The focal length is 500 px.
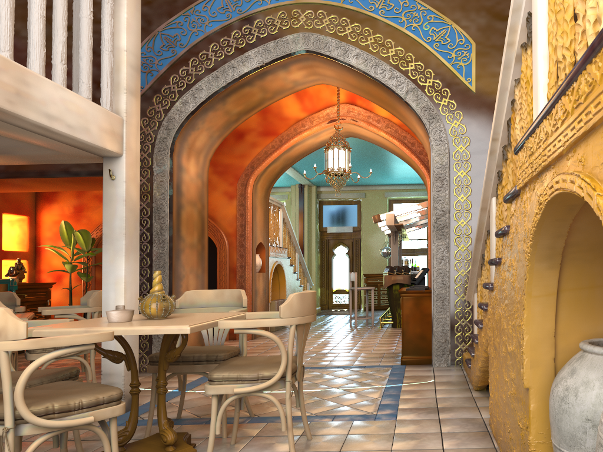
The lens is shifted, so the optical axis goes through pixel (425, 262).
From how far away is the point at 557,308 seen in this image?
8.48 ft

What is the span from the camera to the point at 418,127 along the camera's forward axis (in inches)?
292

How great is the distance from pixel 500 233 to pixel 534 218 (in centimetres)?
100

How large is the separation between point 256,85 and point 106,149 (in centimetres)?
320

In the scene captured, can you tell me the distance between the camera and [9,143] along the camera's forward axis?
4.51 m

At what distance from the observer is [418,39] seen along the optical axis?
6.96 m

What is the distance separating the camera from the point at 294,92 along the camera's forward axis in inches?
319

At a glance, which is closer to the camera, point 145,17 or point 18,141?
point 18,141

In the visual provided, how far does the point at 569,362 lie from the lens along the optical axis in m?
2.38

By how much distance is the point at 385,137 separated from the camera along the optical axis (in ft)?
33.3

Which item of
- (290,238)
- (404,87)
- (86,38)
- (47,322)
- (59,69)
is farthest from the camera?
(290,238)

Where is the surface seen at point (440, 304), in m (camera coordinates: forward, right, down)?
(6.80, 0.26, 0.58)

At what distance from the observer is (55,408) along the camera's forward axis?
253 cm

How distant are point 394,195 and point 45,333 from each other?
15.2 m

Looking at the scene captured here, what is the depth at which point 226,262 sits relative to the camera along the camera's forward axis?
1010 cm

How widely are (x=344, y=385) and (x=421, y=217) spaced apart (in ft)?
27.8

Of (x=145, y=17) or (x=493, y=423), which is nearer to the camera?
(x=493, y=423)

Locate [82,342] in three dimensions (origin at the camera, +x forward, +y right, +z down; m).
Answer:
(2.58, -1.74, 0.41)

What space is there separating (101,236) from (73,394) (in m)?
8.81

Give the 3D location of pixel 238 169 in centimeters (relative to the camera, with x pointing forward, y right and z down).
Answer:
(1017, -376, -188)

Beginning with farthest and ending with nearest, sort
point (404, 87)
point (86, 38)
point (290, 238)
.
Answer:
point (290, 238), point (404, 87), point (86, 38)

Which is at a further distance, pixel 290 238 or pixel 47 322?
pixel 290 238

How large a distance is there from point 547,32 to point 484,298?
3.02 meters
